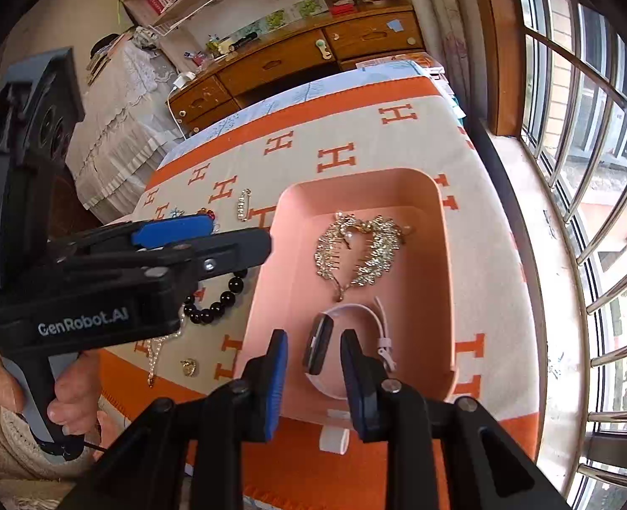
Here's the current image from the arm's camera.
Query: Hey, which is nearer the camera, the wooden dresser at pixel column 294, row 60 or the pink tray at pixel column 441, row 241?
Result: the pink tray
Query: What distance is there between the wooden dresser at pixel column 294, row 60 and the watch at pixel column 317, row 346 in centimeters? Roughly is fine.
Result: 104 cm
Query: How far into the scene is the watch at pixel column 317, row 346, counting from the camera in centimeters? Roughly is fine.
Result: 16 cm
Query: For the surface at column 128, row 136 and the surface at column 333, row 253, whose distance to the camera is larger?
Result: the surface at column 128, row 136
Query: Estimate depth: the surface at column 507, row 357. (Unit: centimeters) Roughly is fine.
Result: 13 cm
